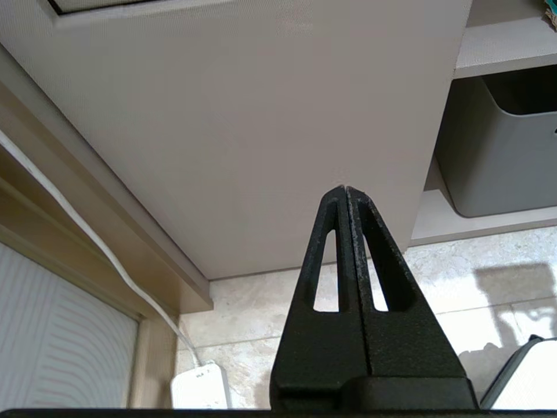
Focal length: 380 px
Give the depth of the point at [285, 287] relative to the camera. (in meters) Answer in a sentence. The point at [285, 287] is at a depth of 0.785 meters.
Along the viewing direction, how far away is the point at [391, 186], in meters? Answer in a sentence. The distance between the lens and the point at [391, 186] is 0.552 meters.
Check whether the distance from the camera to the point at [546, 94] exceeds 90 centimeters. Nope.
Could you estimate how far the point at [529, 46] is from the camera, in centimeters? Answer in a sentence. The distance between the lens and the point at [529, 46] is 40.0 centimeters.
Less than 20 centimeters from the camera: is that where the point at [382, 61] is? Nope.
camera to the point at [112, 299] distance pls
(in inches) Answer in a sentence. The point at [112, 299] has a depth from the camera of 23.7 inches.
